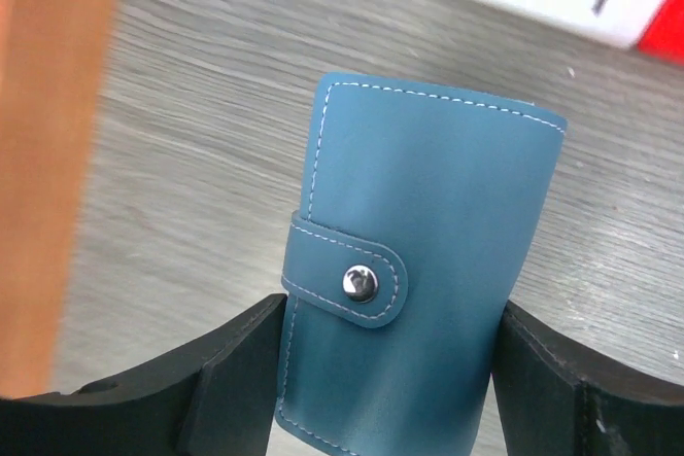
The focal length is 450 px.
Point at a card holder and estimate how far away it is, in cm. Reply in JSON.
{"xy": [431, 156], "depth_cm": 11.0}
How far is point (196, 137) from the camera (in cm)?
19.4
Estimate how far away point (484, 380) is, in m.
0.125
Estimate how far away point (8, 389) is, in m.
0.203
